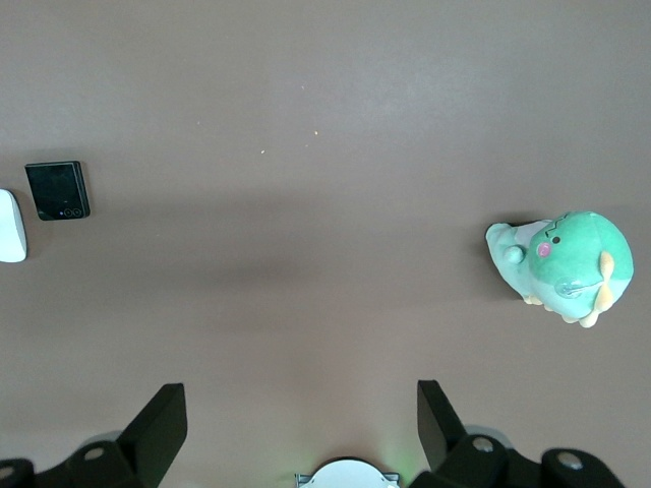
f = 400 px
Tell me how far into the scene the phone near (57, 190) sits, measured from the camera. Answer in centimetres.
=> Roughly 57.0 centimetres from the viewpoint.
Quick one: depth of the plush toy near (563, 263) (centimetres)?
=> About 43.8 centimetres.
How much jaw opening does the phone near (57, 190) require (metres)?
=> I'd estimate 0.076 metres.
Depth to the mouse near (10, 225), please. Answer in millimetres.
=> It's roughly 582 millimetres from the lens.
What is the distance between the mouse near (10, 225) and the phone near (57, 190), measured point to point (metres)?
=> Best guess: 0.094 metres.
